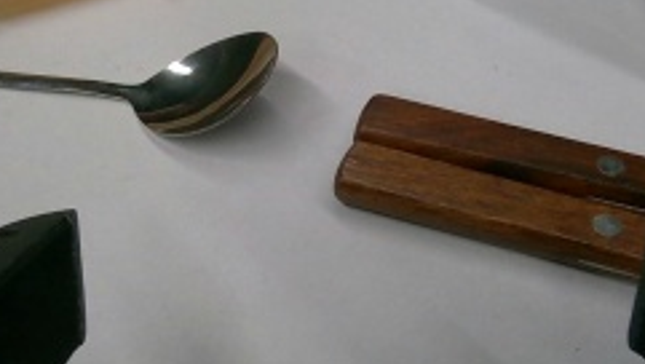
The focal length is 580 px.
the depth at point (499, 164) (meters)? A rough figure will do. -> 0.14
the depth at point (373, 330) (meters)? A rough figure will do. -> 0.13
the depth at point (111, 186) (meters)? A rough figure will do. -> 0.16
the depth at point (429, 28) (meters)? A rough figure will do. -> 0.19
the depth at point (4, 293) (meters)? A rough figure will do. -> 0.07
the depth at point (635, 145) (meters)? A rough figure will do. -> 0.15
